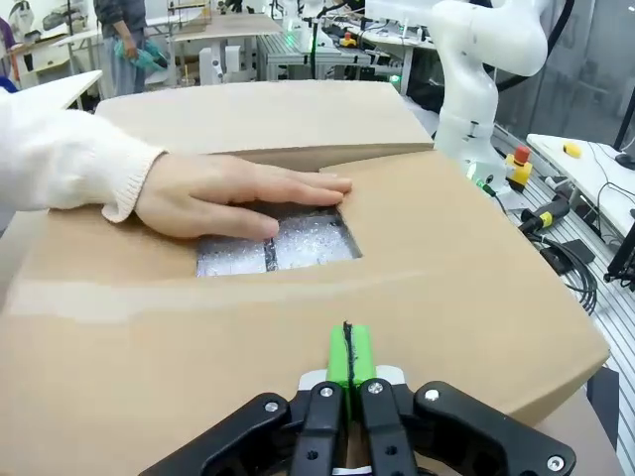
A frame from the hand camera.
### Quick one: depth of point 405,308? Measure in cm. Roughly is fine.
Maybe 17 cm.

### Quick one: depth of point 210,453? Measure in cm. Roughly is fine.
Maybe 7 cm.

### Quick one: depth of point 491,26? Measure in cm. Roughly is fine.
Maybe 48 cm.

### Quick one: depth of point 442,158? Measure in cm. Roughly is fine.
Maybe 32 cm.

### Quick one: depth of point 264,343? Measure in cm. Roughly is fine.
Maybe 15 cm.

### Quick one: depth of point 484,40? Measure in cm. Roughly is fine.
Maybe 50 cm.

